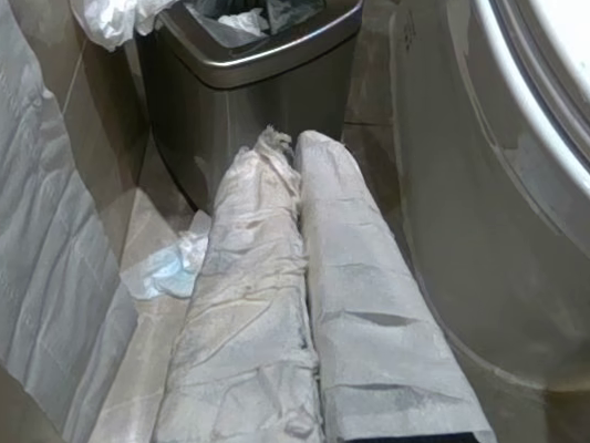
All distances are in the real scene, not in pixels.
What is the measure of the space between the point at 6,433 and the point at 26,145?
0.345 metres

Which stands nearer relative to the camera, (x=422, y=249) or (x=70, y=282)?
(x=70, y=282)

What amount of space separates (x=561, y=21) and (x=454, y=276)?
341 mm

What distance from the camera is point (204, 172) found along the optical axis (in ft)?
2.546

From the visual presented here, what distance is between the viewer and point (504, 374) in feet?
2.372

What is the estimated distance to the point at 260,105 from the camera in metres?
0.664

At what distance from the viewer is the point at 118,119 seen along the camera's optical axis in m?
0.780

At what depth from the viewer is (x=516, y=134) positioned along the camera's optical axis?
1.475 feet

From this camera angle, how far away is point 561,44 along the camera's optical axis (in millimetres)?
409

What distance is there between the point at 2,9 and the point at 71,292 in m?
0.142

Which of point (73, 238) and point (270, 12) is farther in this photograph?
point (270, 12)

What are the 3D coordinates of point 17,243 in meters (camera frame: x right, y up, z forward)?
(-0.106, -0.008, 0.266)

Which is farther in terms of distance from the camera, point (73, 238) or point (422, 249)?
point (422, 249)

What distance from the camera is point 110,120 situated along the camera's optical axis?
2.428ft

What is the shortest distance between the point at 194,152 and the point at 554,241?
1.299ft

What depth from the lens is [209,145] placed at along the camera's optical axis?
716 millimetres

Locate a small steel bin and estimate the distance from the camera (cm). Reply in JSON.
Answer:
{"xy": [242, 48], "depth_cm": 62.5}

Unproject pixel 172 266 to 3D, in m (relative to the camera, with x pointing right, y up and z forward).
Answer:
(-0.144, -0.052, 0.830)
